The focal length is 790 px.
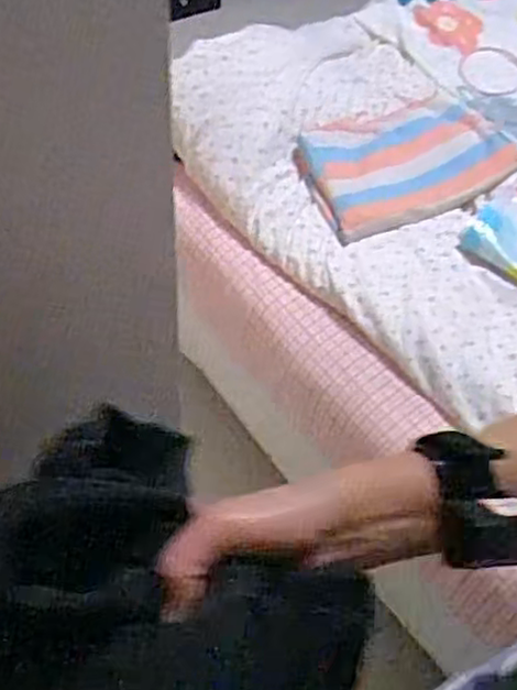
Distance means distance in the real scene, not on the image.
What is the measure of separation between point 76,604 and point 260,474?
62.1 centimetres

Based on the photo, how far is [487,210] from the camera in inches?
48.09

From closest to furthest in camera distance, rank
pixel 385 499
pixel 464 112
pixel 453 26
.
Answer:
pixel 385 499 < pixel 464 112 < pixel 453 26

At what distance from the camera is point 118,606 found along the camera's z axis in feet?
1.647

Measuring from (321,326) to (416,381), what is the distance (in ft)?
0.528

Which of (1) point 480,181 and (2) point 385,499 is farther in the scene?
(1) point 480,181

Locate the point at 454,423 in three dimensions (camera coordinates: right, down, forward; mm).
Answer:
(260, 104, 1041)

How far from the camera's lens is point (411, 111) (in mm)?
1386

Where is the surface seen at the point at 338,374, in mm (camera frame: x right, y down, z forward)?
(112, 42, 1104)

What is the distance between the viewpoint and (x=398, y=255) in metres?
1.165

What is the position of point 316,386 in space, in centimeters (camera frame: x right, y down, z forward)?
(8.2, 5.9, 111.5)

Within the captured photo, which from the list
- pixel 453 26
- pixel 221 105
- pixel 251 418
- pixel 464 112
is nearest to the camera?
pixel 251 418

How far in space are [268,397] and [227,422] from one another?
0.229 ft

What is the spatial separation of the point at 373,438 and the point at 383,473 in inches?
25.81

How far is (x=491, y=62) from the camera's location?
1531 mm

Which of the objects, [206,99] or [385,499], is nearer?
[385,499]

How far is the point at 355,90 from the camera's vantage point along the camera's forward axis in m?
1.405

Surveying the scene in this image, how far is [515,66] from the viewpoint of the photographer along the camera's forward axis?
60.40 inches

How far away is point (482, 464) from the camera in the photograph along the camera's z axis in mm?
407

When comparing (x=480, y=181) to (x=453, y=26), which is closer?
(x=480, y=181)

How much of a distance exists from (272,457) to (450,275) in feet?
1.211

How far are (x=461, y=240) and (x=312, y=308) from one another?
25.3 centimetres

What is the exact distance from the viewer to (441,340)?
1.073m
